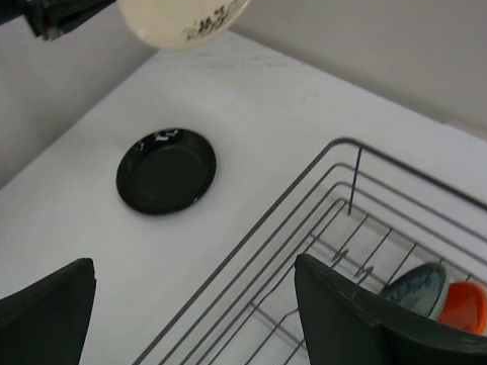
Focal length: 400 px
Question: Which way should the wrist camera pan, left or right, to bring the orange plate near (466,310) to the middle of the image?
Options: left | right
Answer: right

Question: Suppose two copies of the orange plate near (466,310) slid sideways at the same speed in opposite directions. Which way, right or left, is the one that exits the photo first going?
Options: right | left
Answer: right

